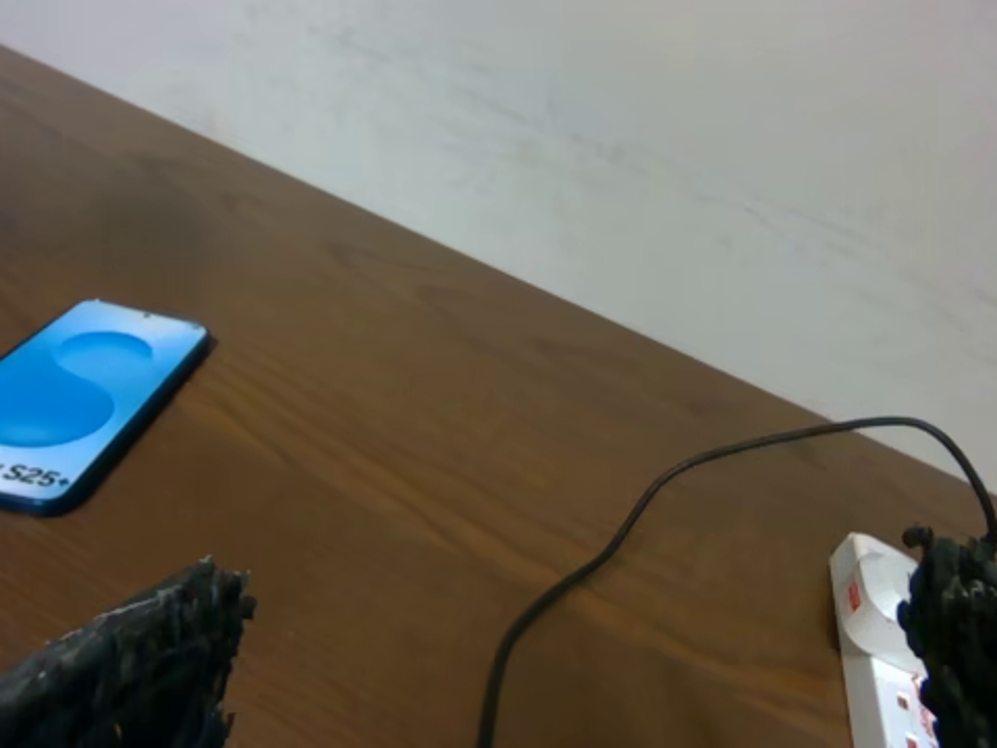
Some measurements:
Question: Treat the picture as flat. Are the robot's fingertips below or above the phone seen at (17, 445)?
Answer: below

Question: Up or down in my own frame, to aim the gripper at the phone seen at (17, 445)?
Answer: down

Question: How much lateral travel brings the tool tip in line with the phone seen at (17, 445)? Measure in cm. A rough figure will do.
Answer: left 23 cm

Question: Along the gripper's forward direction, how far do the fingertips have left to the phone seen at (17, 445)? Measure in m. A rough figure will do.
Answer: 0.17 m

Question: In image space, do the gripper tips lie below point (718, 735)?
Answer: no

